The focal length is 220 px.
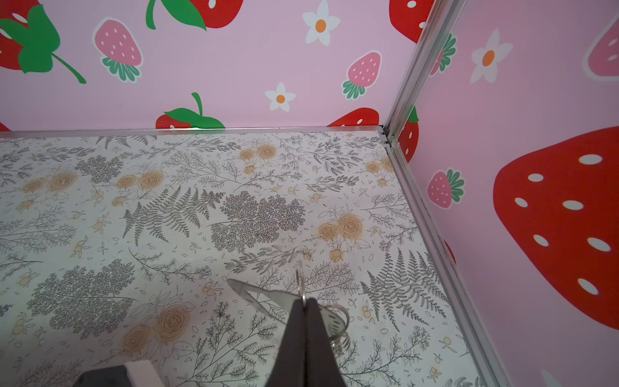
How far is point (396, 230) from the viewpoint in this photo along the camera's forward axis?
0.371 meters

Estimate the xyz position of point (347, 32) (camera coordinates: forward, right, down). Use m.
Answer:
(0.388, 0.075, -0.261)

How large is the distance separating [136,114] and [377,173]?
0.522m

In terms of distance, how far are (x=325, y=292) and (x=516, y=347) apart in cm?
25.3

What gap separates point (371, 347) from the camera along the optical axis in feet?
0.904

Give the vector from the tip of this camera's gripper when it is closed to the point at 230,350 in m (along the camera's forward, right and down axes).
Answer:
(0.170, -0.091, 0.135)

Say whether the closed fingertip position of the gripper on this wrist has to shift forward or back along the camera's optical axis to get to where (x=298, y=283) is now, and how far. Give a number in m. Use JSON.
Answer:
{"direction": "forward", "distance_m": 0.210}

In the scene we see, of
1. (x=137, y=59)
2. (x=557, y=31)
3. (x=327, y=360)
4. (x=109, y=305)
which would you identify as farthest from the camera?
(x=137, y=59)

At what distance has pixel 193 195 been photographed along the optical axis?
0.383m

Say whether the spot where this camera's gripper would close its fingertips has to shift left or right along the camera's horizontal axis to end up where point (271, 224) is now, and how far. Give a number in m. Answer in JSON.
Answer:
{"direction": "left", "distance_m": 0.056}

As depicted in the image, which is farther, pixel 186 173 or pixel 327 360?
pixel 186 173

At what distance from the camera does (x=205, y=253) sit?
328 millimetres

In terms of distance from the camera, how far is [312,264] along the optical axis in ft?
1.079

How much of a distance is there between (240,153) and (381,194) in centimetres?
29.1

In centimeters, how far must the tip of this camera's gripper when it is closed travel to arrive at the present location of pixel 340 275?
24.5

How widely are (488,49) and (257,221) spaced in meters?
0.418

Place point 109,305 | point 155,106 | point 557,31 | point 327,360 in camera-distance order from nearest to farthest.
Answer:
point 327,360 < point 557,31 < point 109,305 < point 155,106

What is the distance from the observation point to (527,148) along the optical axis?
0.261m

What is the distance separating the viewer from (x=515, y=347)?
282 millimetres

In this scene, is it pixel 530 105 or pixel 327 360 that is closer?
pixel 327 360

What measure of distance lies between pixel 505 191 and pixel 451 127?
137 millimetres

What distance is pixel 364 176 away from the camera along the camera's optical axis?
17.06 inches

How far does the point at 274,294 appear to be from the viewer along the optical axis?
0.297 m

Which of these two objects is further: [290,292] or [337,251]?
[337,251]

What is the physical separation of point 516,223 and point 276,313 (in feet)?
1.082

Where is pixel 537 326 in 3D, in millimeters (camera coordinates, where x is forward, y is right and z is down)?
(258, 276, 155)

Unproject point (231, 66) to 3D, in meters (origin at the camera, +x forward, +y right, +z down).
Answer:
(0.411, -0.141, -0.217)
